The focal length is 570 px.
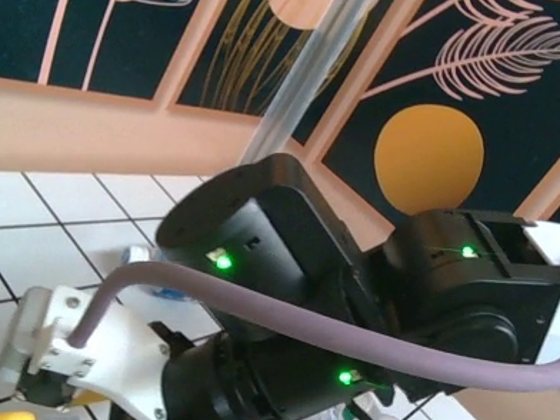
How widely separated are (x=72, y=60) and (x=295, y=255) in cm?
52.9

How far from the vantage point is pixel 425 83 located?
866 mm

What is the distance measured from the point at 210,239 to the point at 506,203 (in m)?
0.680

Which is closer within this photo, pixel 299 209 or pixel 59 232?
pixel 299 209

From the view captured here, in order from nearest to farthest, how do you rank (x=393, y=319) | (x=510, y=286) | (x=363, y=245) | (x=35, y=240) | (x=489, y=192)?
(x=510, y=286)
(x=393, y=319)
(x=35, y=240)
(x=489, y=192)
(x=363, y=245)

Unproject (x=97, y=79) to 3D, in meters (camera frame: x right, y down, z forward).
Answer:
(-0.221, -0.158, 0.707)

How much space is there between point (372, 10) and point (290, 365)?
775 millimetres

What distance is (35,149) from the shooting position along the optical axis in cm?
71.1

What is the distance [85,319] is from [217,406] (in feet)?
0.239

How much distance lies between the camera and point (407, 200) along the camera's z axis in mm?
890

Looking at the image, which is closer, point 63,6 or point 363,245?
point 63,6

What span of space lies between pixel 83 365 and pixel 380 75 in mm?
762

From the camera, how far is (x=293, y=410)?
26.1 cm

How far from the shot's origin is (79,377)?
24.6 cm

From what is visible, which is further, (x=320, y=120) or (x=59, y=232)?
(x=320, y=120)

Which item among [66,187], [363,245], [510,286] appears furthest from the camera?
[363,245]

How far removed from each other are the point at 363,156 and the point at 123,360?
28.30 inches

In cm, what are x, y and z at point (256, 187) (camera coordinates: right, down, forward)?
(-0.9, -0.9, 23.4)

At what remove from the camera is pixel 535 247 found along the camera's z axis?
0.254m

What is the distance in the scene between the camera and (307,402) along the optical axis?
0.259 meters

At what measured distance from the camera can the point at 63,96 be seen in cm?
69.0

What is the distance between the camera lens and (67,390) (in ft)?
0.817

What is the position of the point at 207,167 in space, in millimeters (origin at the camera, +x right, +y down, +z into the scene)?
(-122, -71, 977)
